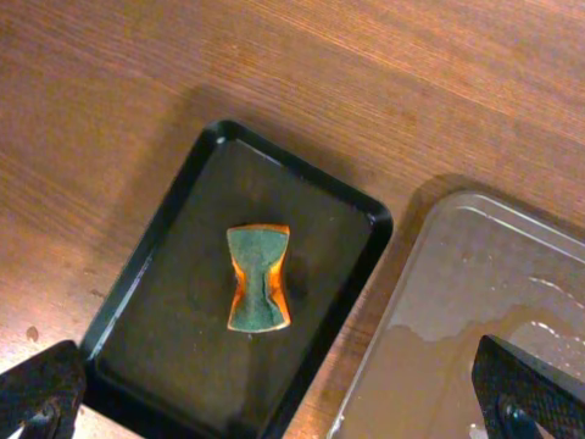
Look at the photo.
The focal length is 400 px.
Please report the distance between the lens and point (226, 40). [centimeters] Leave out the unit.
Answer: 39.0
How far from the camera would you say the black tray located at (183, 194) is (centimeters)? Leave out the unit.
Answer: 37.4
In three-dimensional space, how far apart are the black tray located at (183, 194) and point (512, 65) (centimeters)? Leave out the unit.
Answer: 35.2
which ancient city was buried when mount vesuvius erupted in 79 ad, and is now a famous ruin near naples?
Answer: pompeii
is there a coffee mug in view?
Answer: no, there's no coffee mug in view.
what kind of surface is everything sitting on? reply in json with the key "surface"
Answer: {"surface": "brown wood"}
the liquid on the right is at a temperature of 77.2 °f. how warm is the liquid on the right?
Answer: it's at 77.2 °f.
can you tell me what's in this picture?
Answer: a green and orange bow-tie-shaped piece sits in a black tray on a wooden surface, next to a grey tray with some liquid in it, with dark gripper fingers at the bottom corners.
